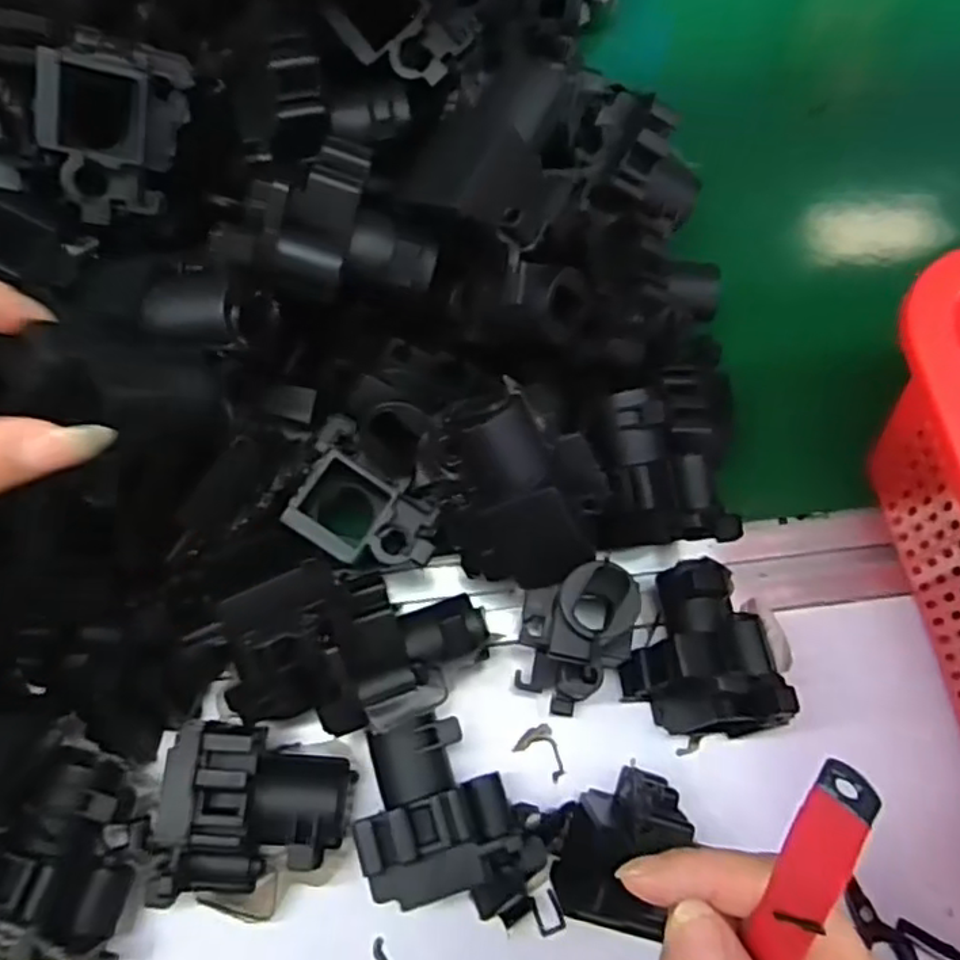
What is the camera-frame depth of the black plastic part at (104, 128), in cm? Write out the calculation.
Edges: (95, 33), (95, 226)
Real size across the view ≈ 7.3 cm
Size in the image = 226 - 33 = 193 px
Focal length ≈ 750 px
Depth = focal length * real size / size in the image = 750 * 7.3 / 193 = 28.4 cm
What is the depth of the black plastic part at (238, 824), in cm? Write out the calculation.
Edges: (154, 813), (350, 813)
Real size across the view ≈ 7.3 cm
Size in the image = 350 - 154 = 196 px
Depth = focal length * real size / size in the image = 750 * 7.3 / 196 = 27.9 cm
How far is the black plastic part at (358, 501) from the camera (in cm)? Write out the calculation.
Edges: (304, 479), (428, 561)
Real size across the view ≈ 5.8 cm
Size in the image = sqrt((428 - 304)^2 + (561 - 479)^2) = 149 px
Depth = focal length * real size / size in the image = 750 * 5.8 / 149 = 29.2 cm
